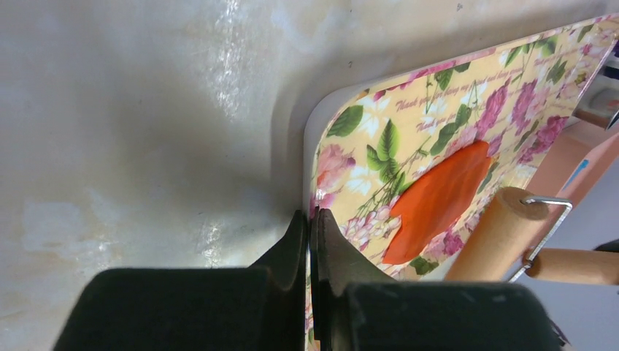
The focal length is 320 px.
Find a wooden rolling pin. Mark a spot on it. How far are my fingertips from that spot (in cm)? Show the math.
Where the fingertips would meet: at (314, 216), depth ≈ 14.9 cm
Wooden rolling pin: at (568, 266), depth ≈ 22.6 cm
Ahead = object depth - fingertip depth = 22.6 - 14.9 = 7.7 cm
Right of the fingertips ≈ 18.3 cm
Down from the fingertips ≈ 4.6 cm
Straight-line distance = √(ahead² + right² + down²) = √(7.7² + 18.3² + 4.6²) = 20.4 cm
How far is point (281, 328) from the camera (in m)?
0.048
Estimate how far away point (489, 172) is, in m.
0.279
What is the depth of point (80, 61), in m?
0.072
